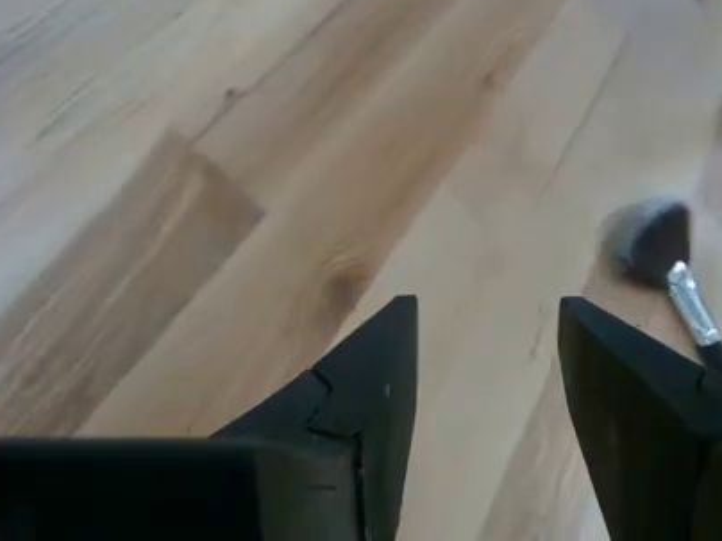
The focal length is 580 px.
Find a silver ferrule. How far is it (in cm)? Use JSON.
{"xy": [688, 300], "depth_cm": 32.3}
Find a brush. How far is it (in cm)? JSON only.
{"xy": [647, 243], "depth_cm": 31.4}
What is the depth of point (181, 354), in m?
0.17
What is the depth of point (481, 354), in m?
0.23
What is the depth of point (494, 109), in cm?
27.1
